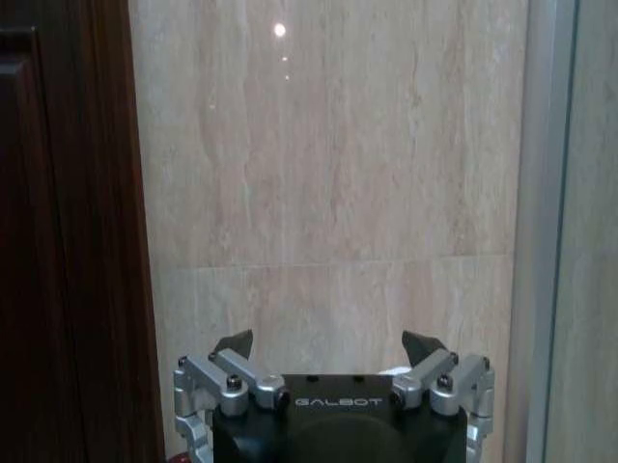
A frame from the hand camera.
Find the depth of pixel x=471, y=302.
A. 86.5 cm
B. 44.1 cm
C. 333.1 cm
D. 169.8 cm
B.
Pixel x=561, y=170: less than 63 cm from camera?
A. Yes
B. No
A.
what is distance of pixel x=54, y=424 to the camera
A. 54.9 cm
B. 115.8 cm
A.
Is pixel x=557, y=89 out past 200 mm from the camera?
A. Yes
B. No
A.
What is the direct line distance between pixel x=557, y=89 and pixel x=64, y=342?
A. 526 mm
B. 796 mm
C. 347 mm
B.
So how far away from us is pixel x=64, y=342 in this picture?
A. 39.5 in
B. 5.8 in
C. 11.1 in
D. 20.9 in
D.
